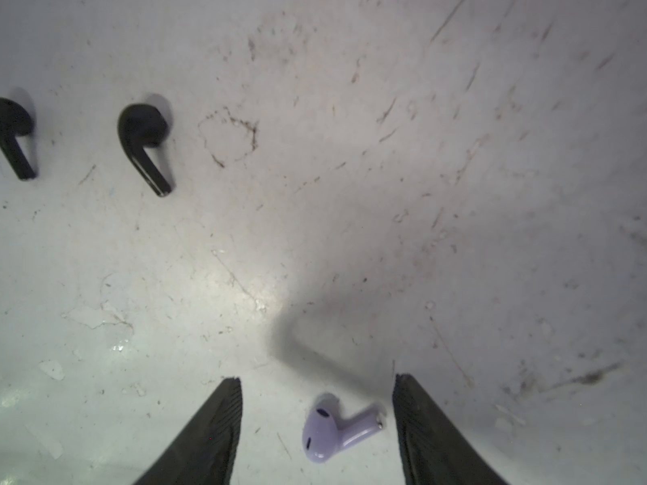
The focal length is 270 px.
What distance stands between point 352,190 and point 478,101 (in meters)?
0.046

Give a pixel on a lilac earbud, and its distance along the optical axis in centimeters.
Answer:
(335, 429), 11.2 centimeters

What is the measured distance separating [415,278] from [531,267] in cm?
3.6

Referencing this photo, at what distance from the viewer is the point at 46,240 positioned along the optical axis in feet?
0.422

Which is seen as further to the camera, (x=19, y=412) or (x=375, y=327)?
(x=19, y=412)

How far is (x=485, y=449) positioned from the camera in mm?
104

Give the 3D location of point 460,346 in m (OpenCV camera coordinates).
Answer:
(0.048, 0.034, 0.099)

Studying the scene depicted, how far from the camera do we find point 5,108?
111 mm

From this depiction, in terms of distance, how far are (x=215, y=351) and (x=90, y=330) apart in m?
0.069

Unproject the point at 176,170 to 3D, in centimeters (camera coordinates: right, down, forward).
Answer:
(-6.0, -2.8, 10.8)

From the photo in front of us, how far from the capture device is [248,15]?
0.093 metres

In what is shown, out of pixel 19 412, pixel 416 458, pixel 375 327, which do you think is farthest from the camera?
pixel 19 412

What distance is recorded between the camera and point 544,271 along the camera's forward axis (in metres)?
0.090

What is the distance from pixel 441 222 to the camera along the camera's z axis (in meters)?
0.093

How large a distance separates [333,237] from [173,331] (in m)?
0.085

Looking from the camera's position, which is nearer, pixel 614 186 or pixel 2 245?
pixel 614 186

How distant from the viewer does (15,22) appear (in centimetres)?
11.2

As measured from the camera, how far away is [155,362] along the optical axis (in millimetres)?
128
